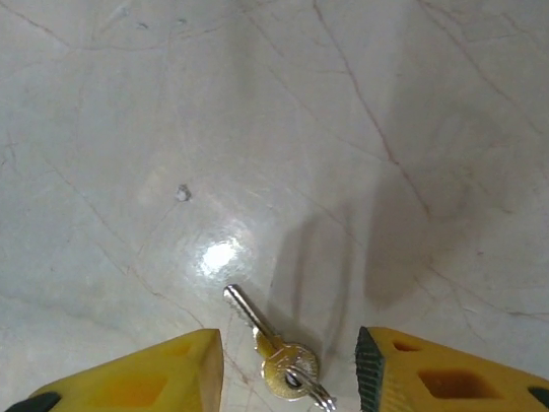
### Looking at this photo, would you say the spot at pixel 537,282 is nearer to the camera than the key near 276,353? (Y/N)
Y

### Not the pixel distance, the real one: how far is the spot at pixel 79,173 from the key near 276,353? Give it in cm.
7.9 centimetres

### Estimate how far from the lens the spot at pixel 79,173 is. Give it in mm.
121 millimetres

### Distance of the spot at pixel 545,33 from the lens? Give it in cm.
7.5 centimetres

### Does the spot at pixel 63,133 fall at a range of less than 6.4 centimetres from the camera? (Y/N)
N

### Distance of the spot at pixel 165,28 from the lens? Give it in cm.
10.3 centimetres

